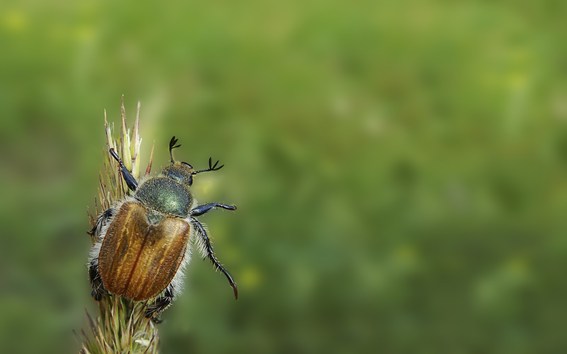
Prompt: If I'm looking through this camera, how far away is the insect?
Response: roughly 42 millimetres

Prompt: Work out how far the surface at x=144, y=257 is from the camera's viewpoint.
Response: roughly 40 millimetres

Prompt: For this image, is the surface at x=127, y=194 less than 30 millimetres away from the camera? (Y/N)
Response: N

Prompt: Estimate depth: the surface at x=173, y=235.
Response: roughly 43 millimetres

